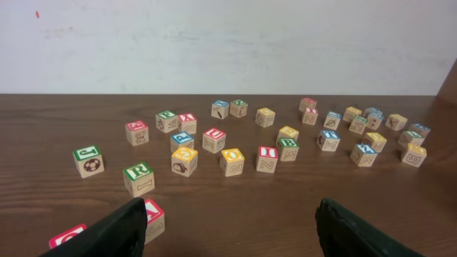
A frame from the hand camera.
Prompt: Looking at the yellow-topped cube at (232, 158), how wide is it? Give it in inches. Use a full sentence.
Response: In reality, the yellow-topped cube at (232, 158) is 1.5 in wide.

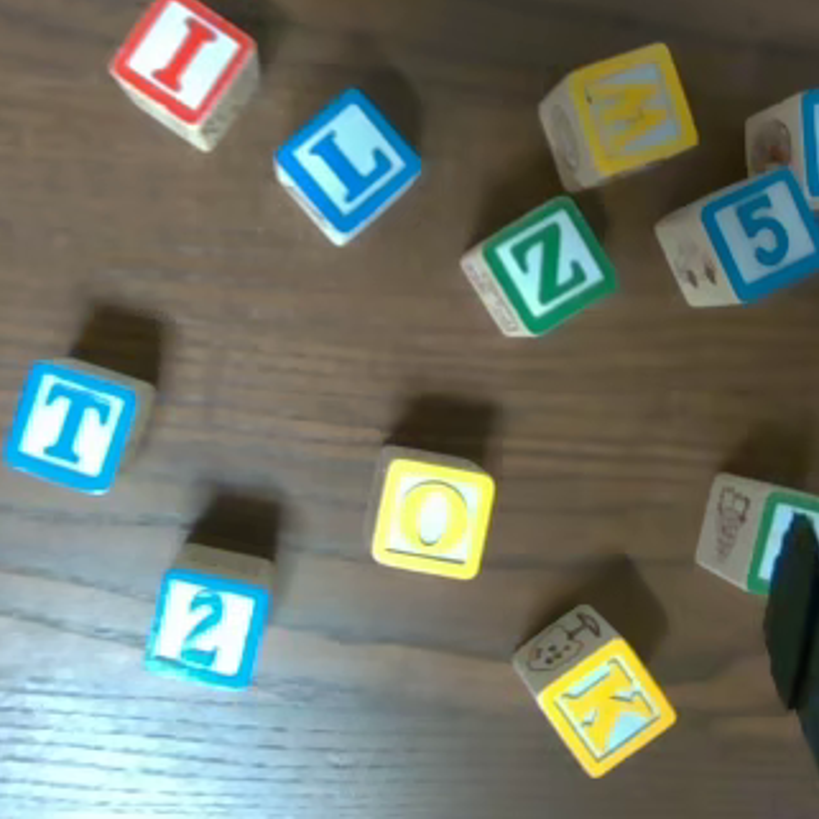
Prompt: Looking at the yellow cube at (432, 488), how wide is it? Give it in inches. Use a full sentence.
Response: In reality, the yellow cube at (432, 488) is 1.2 in wide.

